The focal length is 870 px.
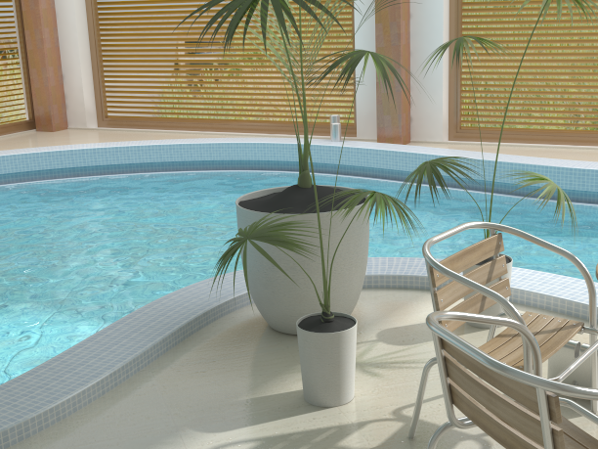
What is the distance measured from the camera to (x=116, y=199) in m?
8.75

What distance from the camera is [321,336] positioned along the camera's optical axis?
338 cm

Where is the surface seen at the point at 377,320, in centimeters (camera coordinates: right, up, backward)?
(40, -49, -441)

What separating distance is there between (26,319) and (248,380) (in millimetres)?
2195

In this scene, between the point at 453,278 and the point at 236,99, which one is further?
the point at 236,99

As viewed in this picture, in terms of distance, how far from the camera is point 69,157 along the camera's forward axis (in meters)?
9.83

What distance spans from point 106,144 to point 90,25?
2537mm

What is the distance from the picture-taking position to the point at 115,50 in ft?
39.4

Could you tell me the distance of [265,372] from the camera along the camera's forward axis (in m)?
3.84

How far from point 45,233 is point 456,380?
572 centimetres

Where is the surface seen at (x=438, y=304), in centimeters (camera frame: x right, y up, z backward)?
(49, -28, -300)

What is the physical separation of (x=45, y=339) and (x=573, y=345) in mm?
3035

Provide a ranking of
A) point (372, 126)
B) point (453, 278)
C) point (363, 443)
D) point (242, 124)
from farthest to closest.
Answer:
point (242, 124) → point (372, 126) → point (363, 443) → point (453, 278)

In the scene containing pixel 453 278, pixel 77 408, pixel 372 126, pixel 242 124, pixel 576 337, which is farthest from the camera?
pixel 242 124

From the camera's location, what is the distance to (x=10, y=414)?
3363 millimetres

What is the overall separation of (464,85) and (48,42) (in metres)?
5.55

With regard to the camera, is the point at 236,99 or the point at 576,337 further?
the point at 236,99

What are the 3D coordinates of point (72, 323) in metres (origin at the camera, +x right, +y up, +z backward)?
(-1.37, -0.60, -5.30)

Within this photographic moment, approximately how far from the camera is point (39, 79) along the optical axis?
11756 mm

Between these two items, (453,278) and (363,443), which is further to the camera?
(363,443)

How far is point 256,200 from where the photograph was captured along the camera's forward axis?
442cm

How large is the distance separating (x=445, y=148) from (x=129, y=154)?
11.7 feet

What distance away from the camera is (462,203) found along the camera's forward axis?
26.2 feet
